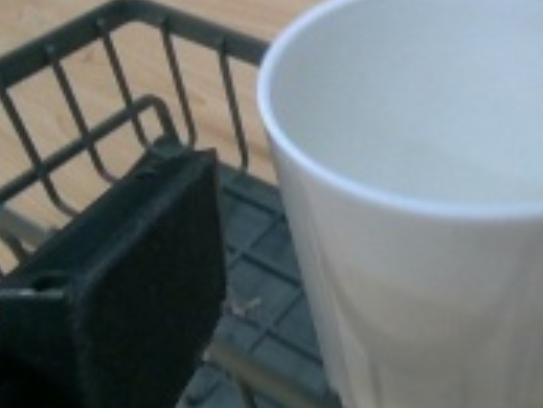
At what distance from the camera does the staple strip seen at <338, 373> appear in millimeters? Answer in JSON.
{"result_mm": null}
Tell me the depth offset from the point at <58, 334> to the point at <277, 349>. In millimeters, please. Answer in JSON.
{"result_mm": 154}
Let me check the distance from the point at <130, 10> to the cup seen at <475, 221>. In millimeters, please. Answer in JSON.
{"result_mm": 191}
